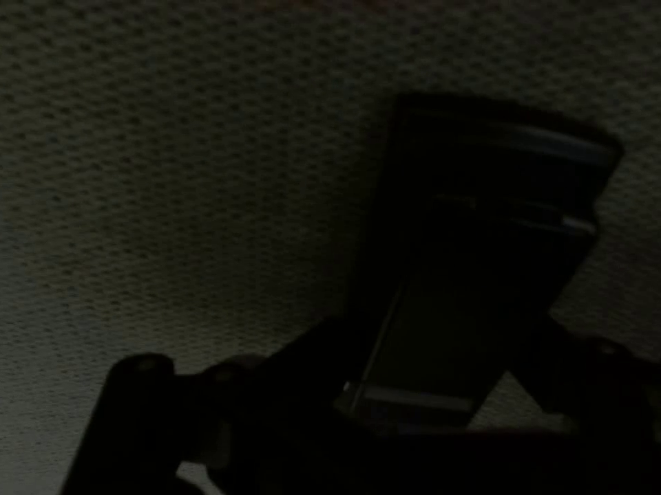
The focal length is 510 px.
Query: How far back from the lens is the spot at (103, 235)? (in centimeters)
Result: About 13.1 cm from the camera.
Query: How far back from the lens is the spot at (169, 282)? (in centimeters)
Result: About 14.2 cm from the camera.
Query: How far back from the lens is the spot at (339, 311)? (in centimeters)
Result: About 15.0 cm from the camera.
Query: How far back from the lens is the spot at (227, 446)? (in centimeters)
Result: About 11.2 cm from the camera.
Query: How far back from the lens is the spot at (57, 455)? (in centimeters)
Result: About 20.6 cm from the camera.
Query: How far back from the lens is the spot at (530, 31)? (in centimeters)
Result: About 10.0 cm from the camera.
